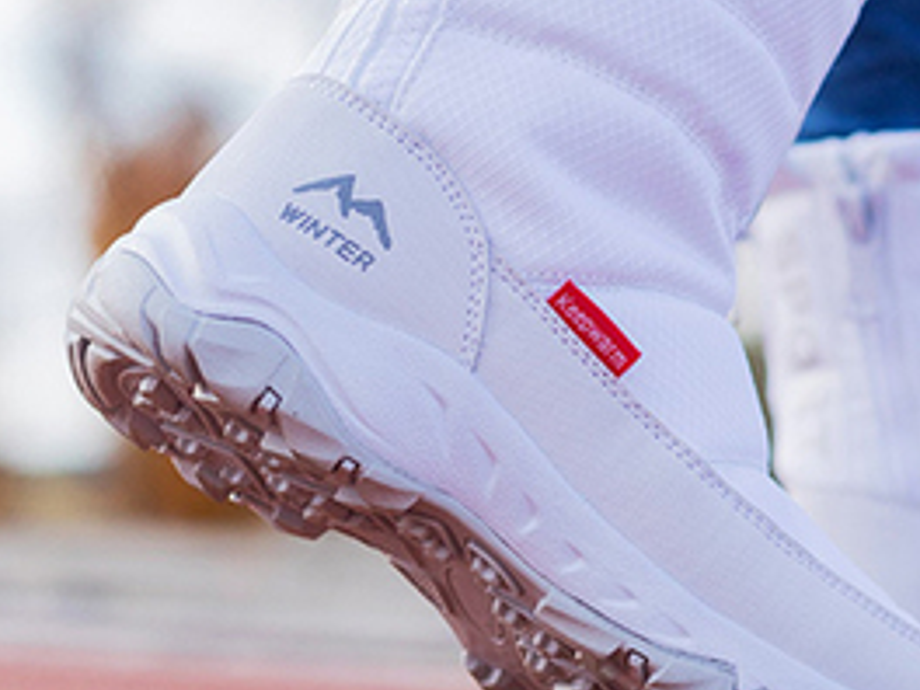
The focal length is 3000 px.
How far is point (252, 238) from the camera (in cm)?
74.9
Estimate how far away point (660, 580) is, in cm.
77.2
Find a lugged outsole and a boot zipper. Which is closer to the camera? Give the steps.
Lugged outsole: at (482, 590), depth ~ 76.0 cm
Boot zipper: at (876, 308), depth ~ 105.3 cm
Comparison: 76.0 < 105.3
Closer: lugged outsole
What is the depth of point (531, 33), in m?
0.788
